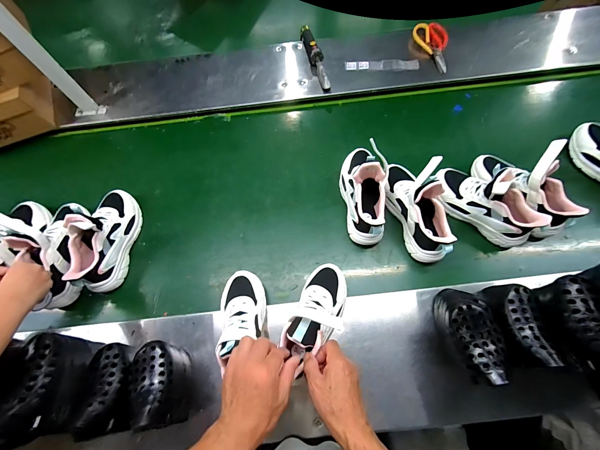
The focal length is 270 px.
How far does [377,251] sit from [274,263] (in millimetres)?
242

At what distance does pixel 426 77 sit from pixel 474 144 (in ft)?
0.776

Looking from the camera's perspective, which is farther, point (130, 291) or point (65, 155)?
point (65, 155)

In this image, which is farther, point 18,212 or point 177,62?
point 177,62

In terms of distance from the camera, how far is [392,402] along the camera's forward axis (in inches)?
19.39

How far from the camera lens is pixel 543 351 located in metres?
0.392

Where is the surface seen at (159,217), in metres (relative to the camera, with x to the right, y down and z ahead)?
(-0.358, -0.019, 0.692)

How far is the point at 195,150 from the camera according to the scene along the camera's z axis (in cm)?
77.2

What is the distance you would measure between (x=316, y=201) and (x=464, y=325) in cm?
40.4

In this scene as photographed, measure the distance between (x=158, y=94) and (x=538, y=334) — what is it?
1039 millimetres

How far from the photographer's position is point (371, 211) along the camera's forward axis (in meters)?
0.650

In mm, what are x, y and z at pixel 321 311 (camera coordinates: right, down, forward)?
(39, 156, 486)

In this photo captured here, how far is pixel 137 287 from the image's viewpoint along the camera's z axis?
644mm

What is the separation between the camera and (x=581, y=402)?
48.3cm

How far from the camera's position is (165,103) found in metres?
0.795

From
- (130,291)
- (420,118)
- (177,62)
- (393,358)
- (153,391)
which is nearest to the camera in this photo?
(153,391)

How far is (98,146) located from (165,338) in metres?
0.620

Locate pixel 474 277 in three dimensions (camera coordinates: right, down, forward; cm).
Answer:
(40.9, 12.3, 63.6)

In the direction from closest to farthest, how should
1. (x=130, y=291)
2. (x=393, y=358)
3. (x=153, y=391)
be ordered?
(x=153, y=391) < (x=393, y=358) < (x=130, y=291)

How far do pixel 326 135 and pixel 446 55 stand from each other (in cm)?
43.6

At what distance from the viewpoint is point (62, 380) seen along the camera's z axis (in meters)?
0.420

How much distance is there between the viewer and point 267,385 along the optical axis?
349 millimetres

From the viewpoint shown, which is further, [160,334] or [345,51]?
[345,51]
